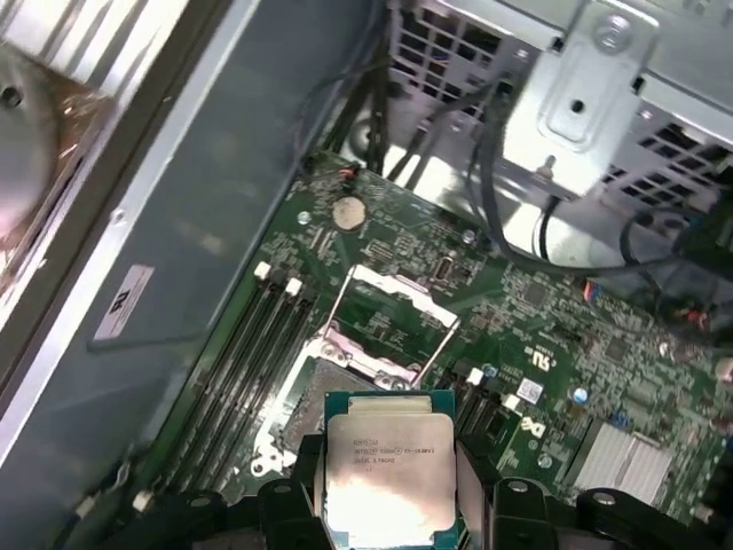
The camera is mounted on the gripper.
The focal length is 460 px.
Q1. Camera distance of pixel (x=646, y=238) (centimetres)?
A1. 29.1 centimetres

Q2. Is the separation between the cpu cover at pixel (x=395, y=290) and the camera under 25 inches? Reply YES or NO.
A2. YES

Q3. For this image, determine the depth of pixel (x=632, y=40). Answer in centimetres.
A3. 20.0 centimetres

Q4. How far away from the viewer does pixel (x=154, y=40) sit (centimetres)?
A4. 31.3 centimetres

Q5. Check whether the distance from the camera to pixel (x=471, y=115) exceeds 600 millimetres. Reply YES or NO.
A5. NO

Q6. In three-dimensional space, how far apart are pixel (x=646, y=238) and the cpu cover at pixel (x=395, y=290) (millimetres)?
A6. 167 millimetres

